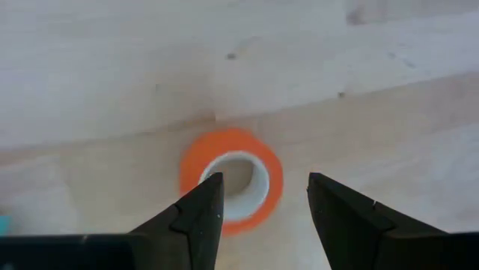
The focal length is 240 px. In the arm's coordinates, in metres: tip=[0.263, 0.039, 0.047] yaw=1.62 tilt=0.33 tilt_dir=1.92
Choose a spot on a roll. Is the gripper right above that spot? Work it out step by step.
Roll: at (233, 180)
Going straight down, the gripper lands at: (243, 159)
Error right in the picture ≈ 0.000 m
Error up in the picture ≈ -0.023 m
Picture right, in the arm's axes = (cos(yaw), sin(yaw)) = (cos(1.62), sin(1.62)) = (-0.049, 0.999)
Picture up, in the arm's axes = (-sin(yaw), cos(yaw)) = (-0.999, -0.049)
Move = error right × picture right + error up × picture up = 0.000 × (-0.049, 0.999) + (-0.023) × (-0.999, -0.049) = (0.023, 0.001) m
Target = tip + move = (0.263, 0.039) + (0.023, 0.001) = (0.286, 0.040) m
Length of the move = √(0.023² + 0.001²) = 0.023 m
Lined up (within 0.02 m)? 0.023 ≥ 0.02, so no
